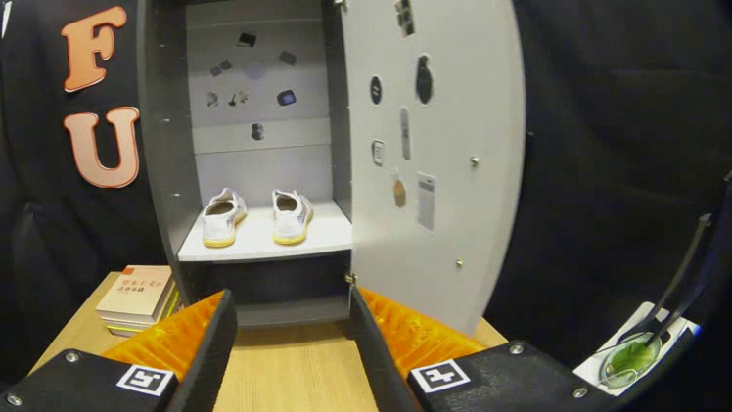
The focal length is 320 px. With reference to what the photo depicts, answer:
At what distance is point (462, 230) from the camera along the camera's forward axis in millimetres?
257

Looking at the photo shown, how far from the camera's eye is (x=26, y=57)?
50.1 cm

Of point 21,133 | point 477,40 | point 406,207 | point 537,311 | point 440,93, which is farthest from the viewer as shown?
point 537,311

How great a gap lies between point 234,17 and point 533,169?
1.141 m

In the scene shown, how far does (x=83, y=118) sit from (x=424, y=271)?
1063mm

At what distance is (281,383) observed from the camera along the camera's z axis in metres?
0.566

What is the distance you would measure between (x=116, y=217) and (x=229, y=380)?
723mm

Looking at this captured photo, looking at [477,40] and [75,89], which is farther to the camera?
[75,89]

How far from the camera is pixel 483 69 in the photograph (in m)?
0.193

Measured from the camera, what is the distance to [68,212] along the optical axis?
0.761m

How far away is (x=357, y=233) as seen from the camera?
0.561 meters

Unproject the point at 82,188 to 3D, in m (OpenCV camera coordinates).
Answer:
(-0.922, -0.029, 0.757)

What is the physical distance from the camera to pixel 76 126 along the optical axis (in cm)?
67.9

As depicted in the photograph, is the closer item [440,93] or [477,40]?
[477,40]

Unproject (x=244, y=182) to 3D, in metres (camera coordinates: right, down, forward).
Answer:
(-0.316, -0.067, 0.792)

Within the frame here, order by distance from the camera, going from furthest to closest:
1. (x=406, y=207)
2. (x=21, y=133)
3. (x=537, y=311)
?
1. (x=537, y=311)
2. (x=21, y=133)
3. (x=406, y=207)

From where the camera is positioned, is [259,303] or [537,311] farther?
[537,311]

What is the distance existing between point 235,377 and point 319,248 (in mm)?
386

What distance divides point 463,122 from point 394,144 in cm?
13.9

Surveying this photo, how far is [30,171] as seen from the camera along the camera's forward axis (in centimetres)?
65.0

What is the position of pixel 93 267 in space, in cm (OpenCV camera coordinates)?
(-97.2, 31.8, 85.6)

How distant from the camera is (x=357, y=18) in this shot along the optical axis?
1.252 ft

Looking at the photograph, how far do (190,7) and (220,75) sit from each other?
0.251 metres
